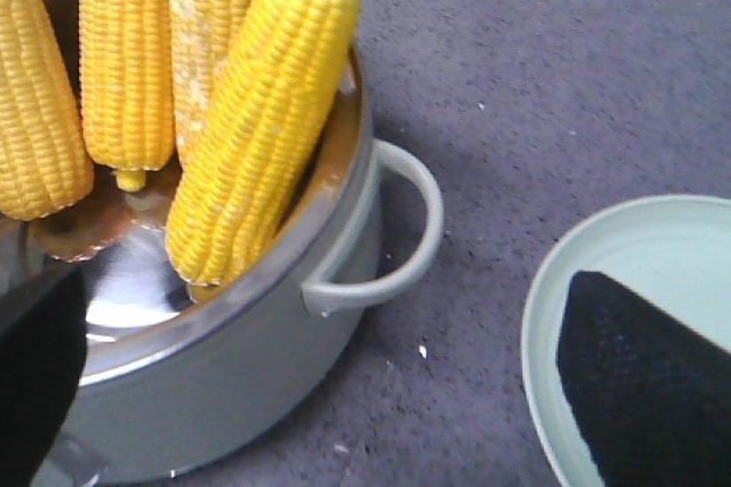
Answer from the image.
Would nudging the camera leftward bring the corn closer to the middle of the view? yes
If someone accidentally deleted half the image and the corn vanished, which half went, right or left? left
